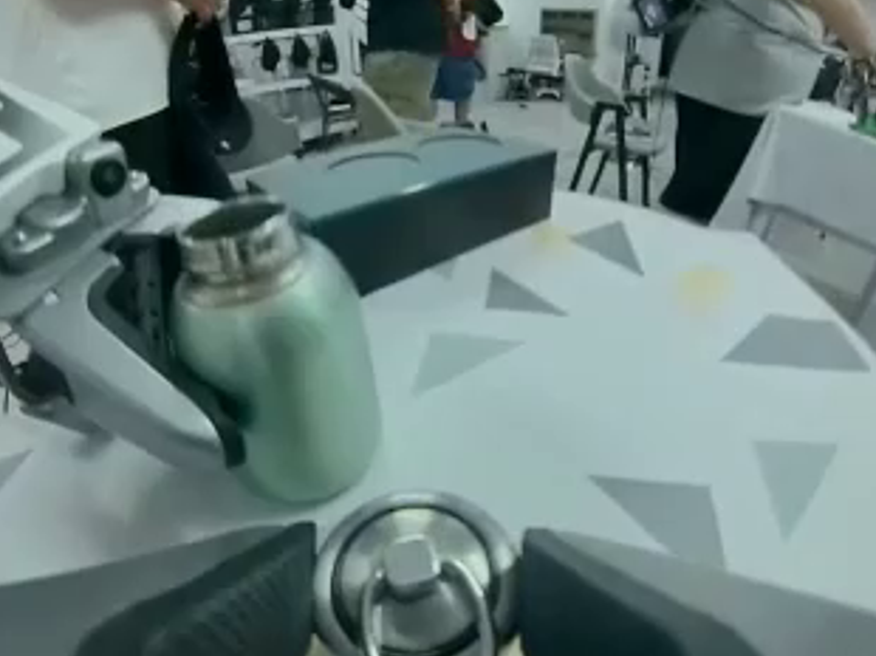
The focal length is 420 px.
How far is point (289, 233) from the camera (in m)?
0.14
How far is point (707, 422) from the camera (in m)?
0.20
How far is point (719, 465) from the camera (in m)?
0.18
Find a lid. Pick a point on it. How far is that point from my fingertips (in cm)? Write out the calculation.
Where the fingertips would meet: pixel (400, 517), depth ≈ 10.7 cm
Lid: pixel (244, 238), depth ≈ 12.2 cm
Forward = object depth − fingertip depth = 12.2 − 10.7 = 1.5 cm
Right of the fingertips ≈ -4.8 cm
Down from the fingertips ≈ -7.7 cm
Straight-line distance = √(forward² + right² + down²) = √(1.5² + (-4.8)² + (-7.7)²) = 9.2 cm
